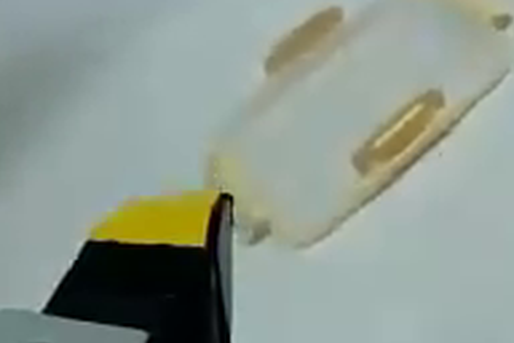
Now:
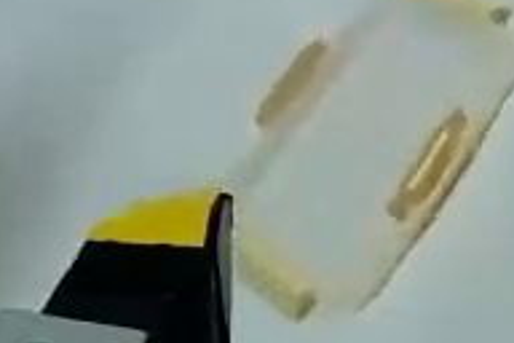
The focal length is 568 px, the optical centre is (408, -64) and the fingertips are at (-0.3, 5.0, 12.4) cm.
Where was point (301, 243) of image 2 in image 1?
[272, 177]
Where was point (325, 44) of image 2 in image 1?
[341, 12]
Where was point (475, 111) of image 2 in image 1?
[454, 96]
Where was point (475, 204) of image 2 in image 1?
[439, 175]
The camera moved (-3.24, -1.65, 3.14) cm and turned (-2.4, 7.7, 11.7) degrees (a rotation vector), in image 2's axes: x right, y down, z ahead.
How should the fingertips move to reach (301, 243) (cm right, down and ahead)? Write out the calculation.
In image 1: (272, 177)
Lens distortion: too large to triangulate
Depth by eye ~ 26.4 cm
Right of the camera ~ -5.6 cm
Down from the camera ~ 16.1 cm
Offset = (right, down, depth) - fingertips = (-5.6, 16.1, 26.4) - (-0.3, 5.0, 12.4) = (-5.3, 11.1, 14.0) cm
Would closing now pinch that exact spot? no
